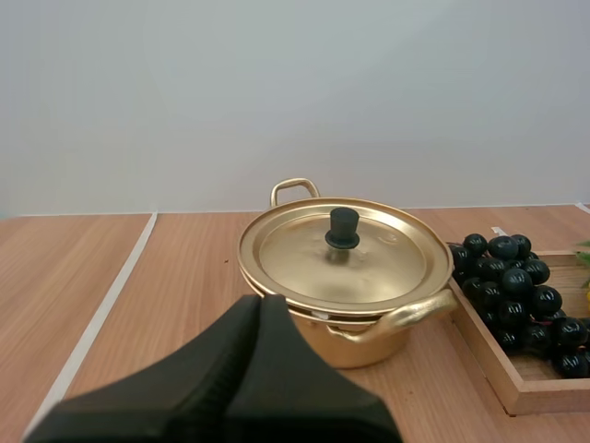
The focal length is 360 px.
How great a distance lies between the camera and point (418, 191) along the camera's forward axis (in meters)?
0.502

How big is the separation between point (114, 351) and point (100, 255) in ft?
0.504

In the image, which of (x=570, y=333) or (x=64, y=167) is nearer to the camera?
(x=570, y=333)

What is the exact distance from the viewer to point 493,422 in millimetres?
239

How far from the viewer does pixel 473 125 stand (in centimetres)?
45.9

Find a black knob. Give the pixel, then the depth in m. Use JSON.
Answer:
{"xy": [343, 228], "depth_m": 0.278}

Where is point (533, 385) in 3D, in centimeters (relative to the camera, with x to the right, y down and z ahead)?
(15.5, 11.1, 23.7)

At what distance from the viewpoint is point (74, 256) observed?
0.399 metres

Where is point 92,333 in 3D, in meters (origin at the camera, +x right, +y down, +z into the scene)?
(-0.178, 0.097, 0.301)

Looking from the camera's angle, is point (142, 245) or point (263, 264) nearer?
point (263, 264)

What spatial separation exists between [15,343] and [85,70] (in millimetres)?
286

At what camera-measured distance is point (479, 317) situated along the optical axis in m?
0.296

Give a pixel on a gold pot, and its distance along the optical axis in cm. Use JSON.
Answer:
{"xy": [343, 278], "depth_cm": 25.4}

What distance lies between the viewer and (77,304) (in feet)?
1.088

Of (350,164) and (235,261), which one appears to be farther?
(350,164)

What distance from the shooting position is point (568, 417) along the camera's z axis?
0.796 feet

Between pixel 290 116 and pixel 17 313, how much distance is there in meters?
0.343

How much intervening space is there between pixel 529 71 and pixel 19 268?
624 mm

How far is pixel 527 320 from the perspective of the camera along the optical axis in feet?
0.869
